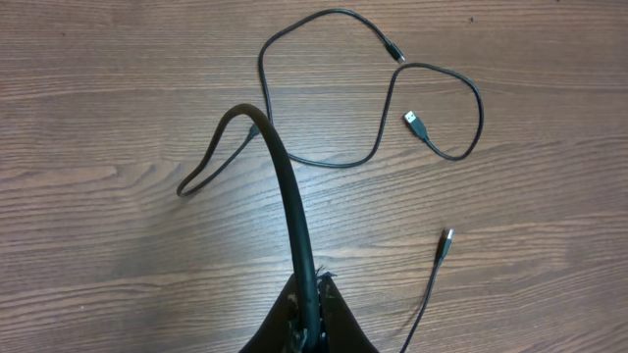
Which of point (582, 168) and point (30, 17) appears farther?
point (582, 168)

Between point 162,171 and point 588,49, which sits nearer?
point 162,171

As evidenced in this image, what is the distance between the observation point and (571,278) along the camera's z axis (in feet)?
1.530

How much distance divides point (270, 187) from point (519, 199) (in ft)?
1.203

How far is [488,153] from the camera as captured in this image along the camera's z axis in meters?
0.469

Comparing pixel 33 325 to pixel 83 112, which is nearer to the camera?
pixel 33 325

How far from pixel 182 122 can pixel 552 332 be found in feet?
1.882

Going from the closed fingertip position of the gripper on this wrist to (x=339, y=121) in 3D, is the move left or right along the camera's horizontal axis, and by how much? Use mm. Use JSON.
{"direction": "right", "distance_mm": 33}

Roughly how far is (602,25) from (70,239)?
2.897ft

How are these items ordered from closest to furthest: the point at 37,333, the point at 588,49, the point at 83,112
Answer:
the point at 37,333
the point at 83,112
the point at 588,49

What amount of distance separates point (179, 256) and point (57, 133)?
18.9 centimetres

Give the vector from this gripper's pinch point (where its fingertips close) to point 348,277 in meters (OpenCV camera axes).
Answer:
(0.042, 0.089, 0.296)

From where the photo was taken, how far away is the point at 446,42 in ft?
1.596

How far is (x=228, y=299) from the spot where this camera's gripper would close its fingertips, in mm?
297

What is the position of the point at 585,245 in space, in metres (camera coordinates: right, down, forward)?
(0.413, 0.105, 0.482)

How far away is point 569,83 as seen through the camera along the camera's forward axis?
1.742 feet

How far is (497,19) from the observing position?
519 mm

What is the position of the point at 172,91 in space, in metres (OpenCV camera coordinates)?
(-0.171, -0.102, 0.381)

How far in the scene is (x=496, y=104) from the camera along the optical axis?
1.602ft

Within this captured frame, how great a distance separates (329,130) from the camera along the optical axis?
16.46 inches

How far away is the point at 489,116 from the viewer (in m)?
0.481

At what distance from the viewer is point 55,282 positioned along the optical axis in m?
0.322

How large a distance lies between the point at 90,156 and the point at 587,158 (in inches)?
27.91

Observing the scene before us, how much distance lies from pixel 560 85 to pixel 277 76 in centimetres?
47.3

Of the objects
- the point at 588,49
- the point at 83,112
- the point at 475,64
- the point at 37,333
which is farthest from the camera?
the point at 588,49

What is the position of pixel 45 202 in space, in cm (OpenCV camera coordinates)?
(-28.3, 2.7, 33.2)

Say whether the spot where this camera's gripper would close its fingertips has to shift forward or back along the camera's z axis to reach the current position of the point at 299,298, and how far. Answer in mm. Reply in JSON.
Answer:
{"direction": "back", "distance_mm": 21}
